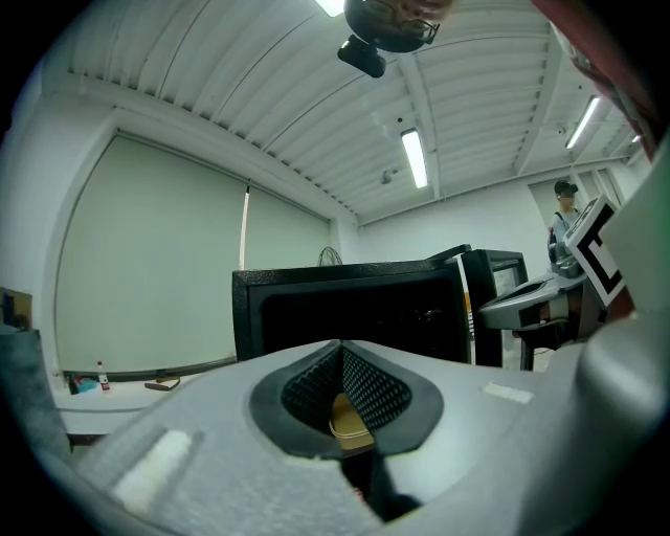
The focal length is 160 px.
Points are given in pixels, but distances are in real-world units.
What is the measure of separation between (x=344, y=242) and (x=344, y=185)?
1073mm

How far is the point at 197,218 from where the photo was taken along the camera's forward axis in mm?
1237

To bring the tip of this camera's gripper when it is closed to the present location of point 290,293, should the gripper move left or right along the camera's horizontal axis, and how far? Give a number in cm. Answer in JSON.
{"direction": "left", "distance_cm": 6.2}

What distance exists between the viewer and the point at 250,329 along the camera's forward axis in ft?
0.514

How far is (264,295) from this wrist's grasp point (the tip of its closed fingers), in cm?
11.1

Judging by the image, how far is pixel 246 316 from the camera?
0.521ft

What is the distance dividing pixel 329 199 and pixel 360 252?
4.653 ft

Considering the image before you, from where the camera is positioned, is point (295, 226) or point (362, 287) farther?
point (295, 226)

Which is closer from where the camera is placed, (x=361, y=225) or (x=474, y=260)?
(x=474, y=260)

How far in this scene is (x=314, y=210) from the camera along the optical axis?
2.809 m

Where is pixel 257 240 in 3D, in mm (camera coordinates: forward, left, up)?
(1809, 985, 305)

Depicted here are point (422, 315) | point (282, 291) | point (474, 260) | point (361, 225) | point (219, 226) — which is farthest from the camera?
point (361, 225)

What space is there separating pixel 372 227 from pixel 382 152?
189.9cm

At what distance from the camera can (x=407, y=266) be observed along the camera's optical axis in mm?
226

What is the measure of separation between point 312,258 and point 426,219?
2.487 metres

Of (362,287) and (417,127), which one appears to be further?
(417,127)

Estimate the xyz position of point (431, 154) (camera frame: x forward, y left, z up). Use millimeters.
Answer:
(1825, -1389, 1625)

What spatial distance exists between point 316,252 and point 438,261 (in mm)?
2524

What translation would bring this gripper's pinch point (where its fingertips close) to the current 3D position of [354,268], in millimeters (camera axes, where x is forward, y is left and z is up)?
(94, -15, 49)

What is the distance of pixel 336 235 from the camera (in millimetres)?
3029

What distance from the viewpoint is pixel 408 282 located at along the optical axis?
0.221 metres

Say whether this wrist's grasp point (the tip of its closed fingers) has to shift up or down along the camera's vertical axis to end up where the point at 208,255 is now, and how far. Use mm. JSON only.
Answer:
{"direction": "up", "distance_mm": 142}

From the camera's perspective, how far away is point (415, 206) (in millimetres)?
3045

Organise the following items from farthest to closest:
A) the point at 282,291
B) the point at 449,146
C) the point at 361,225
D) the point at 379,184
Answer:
the point at 361,225 → the point at 379,184 → the point at 449,146 → the point at 282,291

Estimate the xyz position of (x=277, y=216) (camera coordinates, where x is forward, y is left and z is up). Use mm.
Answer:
(2139, 851, 705)

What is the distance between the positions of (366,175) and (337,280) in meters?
2.733

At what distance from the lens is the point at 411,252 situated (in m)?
3.102
